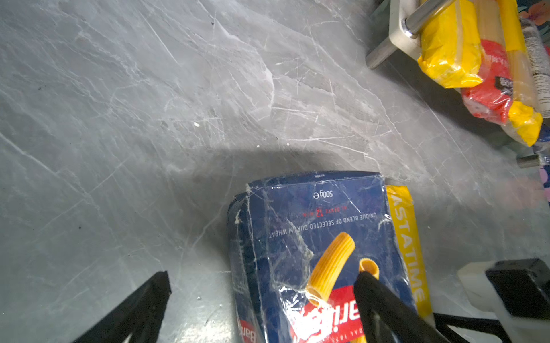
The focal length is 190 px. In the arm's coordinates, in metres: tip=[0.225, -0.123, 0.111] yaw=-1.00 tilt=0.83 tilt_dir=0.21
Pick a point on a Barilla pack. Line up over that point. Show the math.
Barilla pack: pixel (310, 225)
Spot straight below the gripper: (245, 268)
Gap right in the picture ≈ 0.051 m
Gap up in the picture ≈ 0.026 m
Picture right, in the arm's axes = (cos(yaw), sin(yaw)) = (cos(-1.00), sin(-1.00)) = (0.540, -0.841)
Picture up, in the arm's axes = (-sin(yaw), cos(yaw)) = (0.841, 0.540)
Move = gap right × picture right + gap up × picture up = 0.051 × (0.540, -0.841) + 0.026 × (0.841, 0.540) = (0.049, -0.029) m
New position = tip + move = (0.225, -0.123) + (0.049, -0.029) = (0.274, -0.152) m
Distance to move = √(0.049² + (-0.029)²) = 0.057 m
Lined up before the move (within 0.02 m)? 0.057 ≥ 0.02, so no
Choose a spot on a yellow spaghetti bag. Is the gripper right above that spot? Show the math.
Yellow spaghetti bag: pixel (449, 61)
Spot straight below the gripper: (245, 268)
Gap right in the picture ≈ 0.238 m
Gap up in the picture ≈ 0.208 m
Picture right, in the arm's axes = (cos(yaw), sin(yaw)) = (cos(-1.00), sin(-1.00)) = (0.540, -0.841)
Picture up, in the arm's axes = (-sin(yaw), cos(yaw)) = (0.841, 0.540)
Move = gap right × picture right + gap up × picture up = 0.238 × (0.540, -0.841) + 0.208 × (0.841, 0.540) = (0.303, -0.088) m
New position = tip + move = (0.225, -0.123) + (0.303, -0.088) = (0.528, -0.211) m
Distance to move = √(0.303² + (-0.088)²) = 0.316 m
Lined up (within 0.02 m)? 0.316 ≥ 0.02, so no
